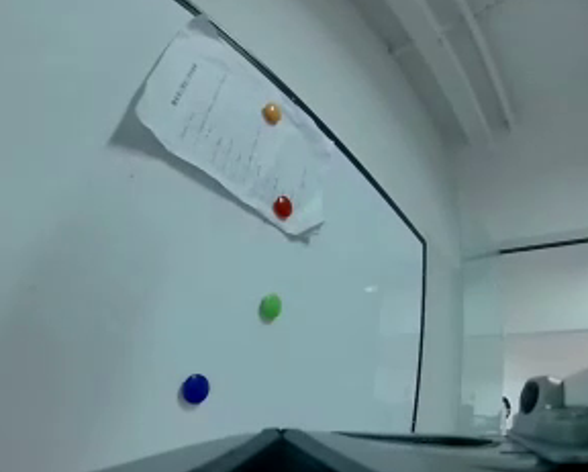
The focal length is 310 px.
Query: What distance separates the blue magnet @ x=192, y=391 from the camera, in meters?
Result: 0.264 m
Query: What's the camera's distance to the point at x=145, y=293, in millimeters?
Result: 261 mm
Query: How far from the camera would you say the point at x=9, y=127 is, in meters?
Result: 0.197 m
